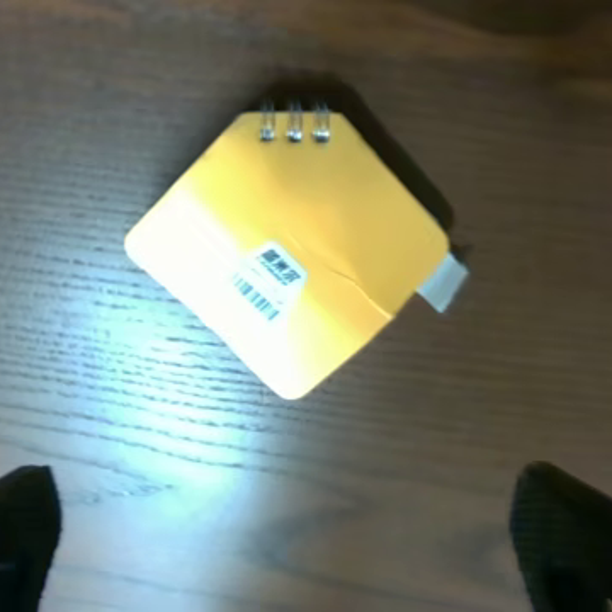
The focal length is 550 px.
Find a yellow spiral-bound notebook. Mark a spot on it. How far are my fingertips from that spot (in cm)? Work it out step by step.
Where the fingertips would meet: pixel (281, 506), depth ≈ 9.5 cm
Yellow spiral-bound notebook: pixel (293, 243), depth ≈ 17.2 cm
Ahead = object depth - fingertip depth = 17.2 - 9.5 = 7.7 cm
Right of the fingertips ≈ 0.4 cm
Down from the fingertips ≈ -5.3 cm
Total distance = √(ahead² + right² + down²) = √(7.7² + 0.4² + (-5.3)²) = 9.4 cm
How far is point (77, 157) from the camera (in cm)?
19.0
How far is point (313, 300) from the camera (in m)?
0.178
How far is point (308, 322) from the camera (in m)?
0.180
